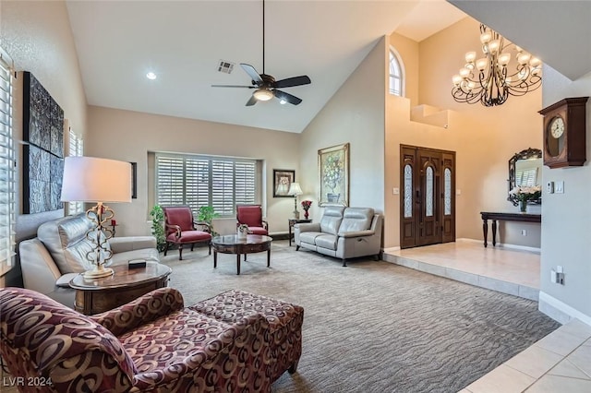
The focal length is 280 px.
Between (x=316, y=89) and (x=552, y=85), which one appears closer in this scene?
(x=552, y=85)

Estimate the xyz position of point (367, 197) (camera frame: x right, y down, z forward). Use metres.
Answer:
(1.48, 0.03, 5.78)

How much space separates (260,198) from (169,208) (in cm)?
246

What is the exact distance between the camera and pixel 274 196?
7.65m

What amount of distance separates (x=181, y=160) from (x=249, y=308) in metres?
5.53

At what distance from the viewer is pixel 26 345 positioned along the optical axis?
808 millimetres

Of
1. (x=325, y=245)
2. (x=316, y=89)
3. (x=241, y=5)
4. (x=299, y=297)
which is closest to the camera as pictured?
(x=299, y=297)

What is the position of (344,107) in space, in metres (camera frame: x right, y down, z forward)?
(1.12, -2.03, 6.37)

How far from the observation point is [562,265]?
271 centimetres

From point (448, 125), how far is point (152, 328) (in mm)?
6668

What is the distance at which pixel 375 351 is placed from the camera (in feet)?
7.19

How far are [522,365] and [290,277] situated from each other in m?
2.80

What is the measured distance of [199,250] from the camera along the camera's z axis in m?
6.21

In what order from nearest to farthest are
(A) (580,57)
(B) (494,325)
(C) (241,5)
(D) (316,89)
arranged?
(A) (580,57) → (B) (494,325) → (C) (241,5) → (D) (316,89)

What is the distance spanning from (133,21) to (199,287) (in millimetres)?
4008

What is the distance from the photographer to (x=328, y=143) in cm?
693

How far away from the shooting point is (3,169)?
6.41 ft

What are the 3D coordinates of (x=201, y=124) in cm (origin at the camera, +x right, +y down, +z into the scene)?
(-225, -174, 673)

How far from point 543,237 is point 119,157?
7034 mm

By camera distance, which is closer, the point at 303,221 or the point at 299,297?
the point at 299,297

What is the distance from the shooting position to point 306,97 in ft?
21.4

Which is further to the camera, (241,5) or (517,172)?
(517,172)

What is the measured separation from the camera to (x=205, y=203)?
22.7 feet
